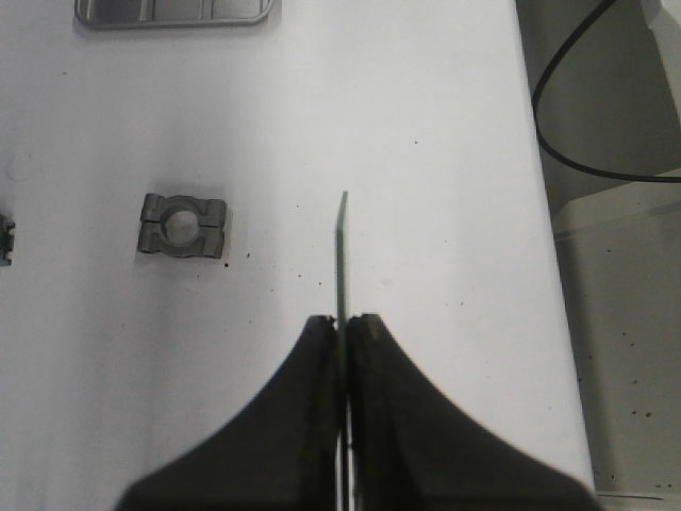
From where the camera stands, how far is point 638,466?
0.608 m

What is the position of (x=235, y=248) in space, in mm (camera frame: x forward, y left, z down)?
(338, 69, 11)

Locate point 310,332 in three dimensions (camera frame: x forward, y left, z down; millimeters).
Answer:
(105, 6, 20)

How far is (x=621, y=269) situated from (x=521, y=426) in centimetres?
44.2

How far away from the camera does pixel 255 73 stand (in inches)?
14.74

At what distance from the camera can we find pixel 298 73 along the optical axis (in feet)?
1.226

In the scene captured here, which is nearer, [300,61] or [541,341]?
[541,341]

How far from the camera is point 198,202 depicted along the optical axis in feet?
1.105

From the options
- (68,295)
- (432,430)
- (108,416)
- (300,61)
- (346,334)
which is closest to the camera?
(432,430)

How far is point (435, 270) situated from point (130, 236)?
7.82 inches

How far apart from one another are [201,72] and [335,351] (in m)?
0.320

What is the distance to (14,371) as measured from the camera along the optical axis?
320 millimetres

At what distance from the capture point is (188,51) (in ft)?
1.248

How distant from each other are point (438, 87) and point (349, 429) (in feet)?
1.030

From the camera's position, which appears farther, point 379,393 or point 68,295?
point 68,295

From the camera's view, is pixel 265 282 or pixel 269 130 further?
pixel 269 130

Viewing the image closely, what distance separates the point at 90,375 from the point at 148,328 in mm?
42

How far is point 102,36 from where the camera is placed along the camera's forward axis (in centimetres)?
38.5

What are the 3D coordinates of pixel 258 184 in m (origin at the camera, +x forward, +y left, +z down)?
(0.350, 0.056, -0.032)

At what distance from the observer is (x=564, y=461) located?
298 millimetres

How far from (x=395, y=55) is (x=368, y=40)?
23 mm

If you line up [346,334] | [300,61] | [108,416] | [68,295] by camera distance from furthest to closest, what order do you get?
[300,61]
[68,295]
[108,416]
[346,334]

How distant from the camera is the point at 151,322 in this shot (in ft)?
1.069
